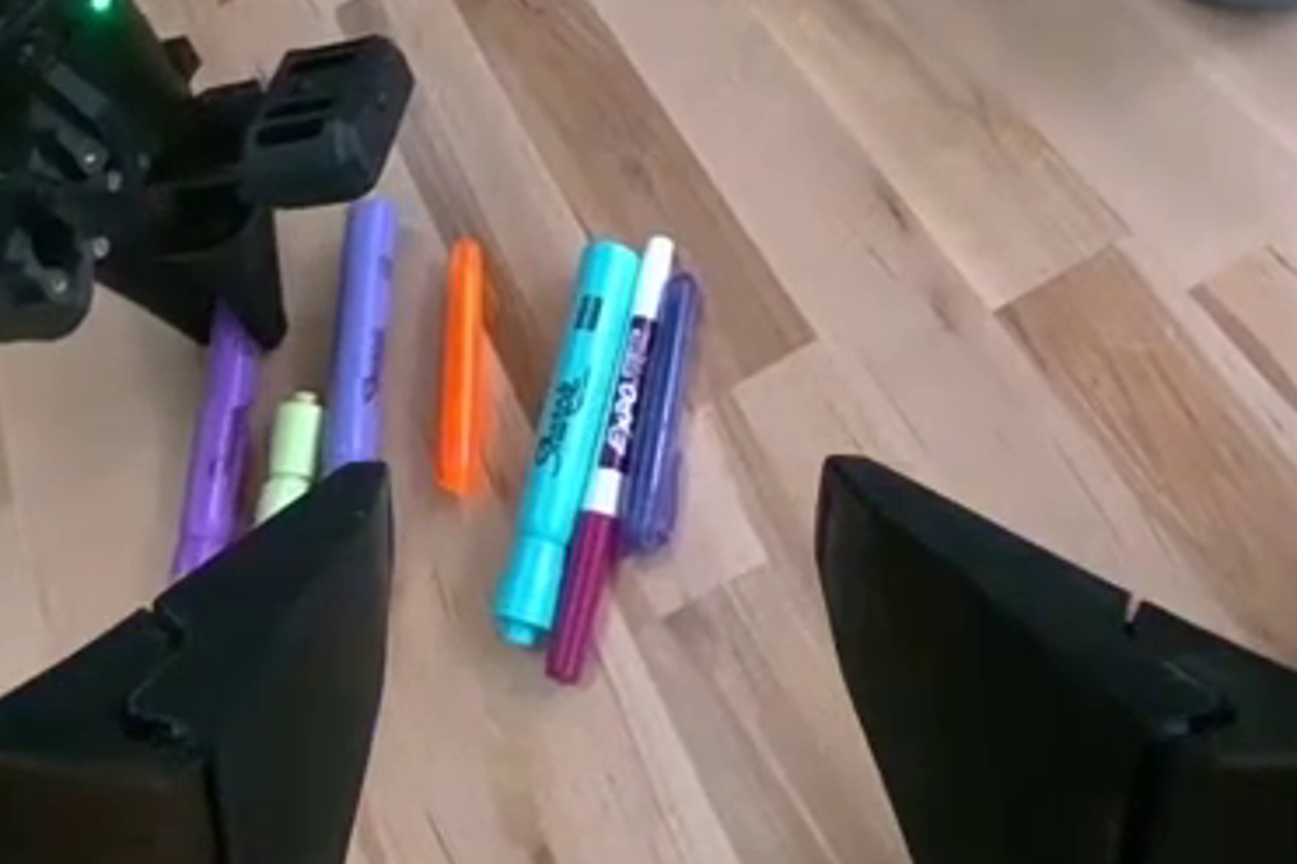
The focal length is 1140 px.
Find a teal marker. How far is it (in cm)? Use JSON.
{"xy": [578, 397], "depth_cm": 33.2}
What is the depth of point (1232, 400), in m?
0.287
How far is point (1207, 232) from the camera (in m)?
0.307
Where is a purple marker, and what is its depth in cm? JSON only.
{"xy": [228, 390], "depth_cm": 37.7}
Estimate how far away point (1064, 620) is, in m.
0.071
